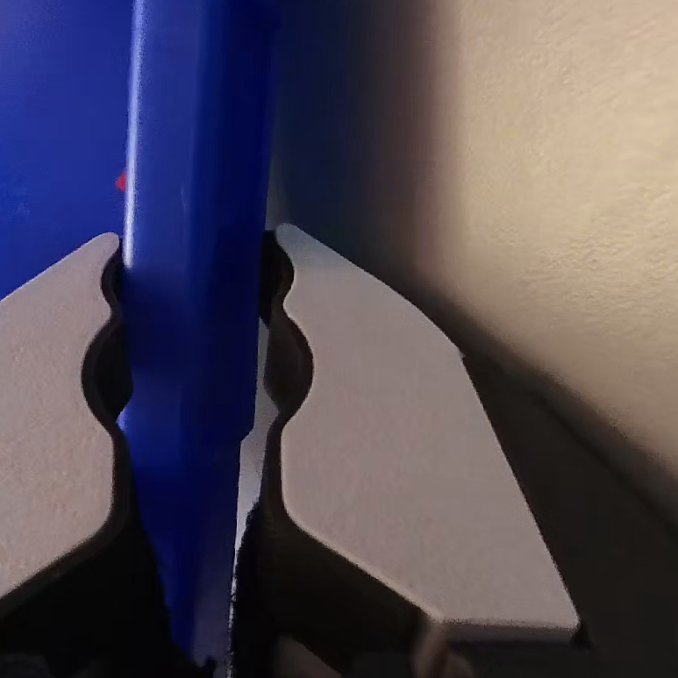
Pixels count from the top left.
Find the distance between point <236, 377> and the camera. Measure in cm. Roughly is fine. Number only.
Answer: 13
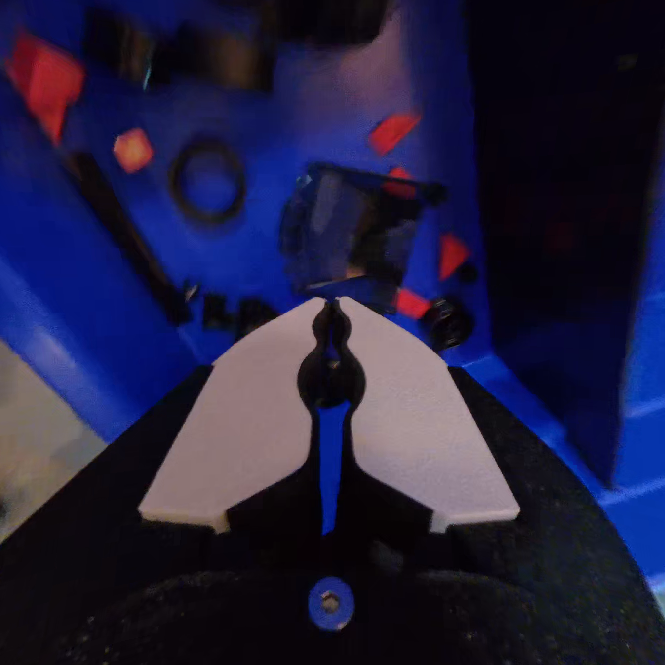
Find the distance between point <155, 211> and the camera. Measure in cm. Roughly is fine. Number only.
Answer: 14
